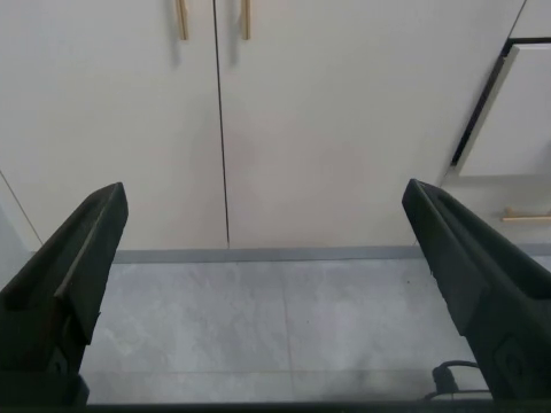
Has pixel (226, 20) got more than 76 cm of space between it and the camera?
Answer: No
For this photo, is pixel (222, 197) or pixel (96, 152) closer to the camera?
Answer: pixel (96, 152)
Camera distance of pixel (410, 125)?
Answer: 62.1 cm from the camera.
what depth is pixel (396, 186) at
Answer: It's about 71.4 cm away.
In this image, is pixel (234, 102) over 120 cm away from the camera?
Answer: No
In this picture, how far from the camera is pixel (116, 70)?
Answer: 50.4 cm or so.
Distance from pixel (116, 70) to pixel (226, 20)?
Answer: Straight line: 17.1 cm.
